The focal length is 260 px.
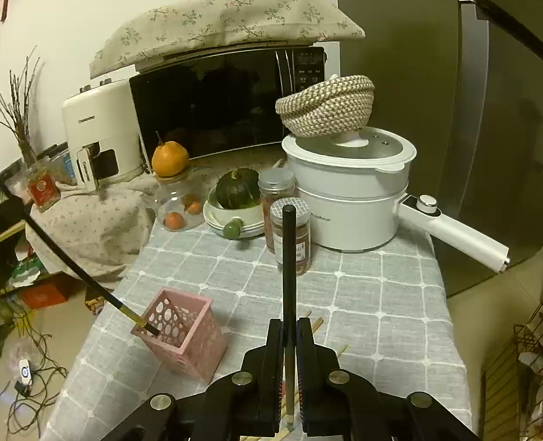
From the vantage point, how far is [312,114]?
39.0 cm

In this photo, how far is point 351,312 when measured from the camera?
355 millimetres

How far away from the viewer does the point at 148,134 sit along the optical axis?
1.793 ft

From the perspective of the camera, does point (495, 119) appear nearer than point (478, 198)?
Yes

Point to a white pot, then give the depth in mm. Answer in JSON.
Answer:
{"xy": [350, 198], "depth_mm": 386}

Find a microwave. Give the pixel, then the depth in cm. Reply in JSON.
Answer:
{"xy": [221, 104], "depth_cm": 55.3}

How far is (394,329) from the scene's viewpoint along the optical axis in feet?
1.04

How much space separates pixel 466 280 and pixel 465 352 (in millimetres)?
239

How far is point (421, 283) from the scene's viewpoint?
375 millimetres

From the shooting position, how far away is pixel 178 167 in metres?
0.51

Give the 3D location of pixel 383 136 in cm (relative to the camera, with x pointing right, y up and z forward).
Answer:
(20.7, 16.7, 45.4)

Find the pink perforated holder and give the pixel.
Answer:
(182, 335)

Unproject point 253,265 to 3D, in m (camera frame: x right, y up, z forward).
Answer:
(-0.031, -0.079, 0.462)

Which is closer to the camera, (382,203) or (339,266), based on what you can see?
(382,203)

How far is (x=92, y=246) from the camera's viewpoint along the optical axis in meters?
0.63

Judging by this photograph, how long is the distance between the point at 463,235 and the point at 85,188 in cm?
87.1

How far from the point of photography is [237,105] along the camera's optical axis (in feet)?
1.85

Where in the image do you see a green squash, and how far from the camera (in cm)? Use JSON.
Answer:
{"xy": [238, 198], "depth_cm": 50.2}

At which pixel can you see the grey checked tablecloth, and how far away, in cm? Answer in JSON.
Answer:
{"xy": [375, 301], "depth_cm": 36.4}

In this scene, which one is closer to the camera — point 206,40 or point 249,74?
point 206,40

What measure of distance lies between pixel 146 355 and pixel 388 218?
1.458 ft

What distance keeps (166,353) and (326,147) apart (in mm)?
380
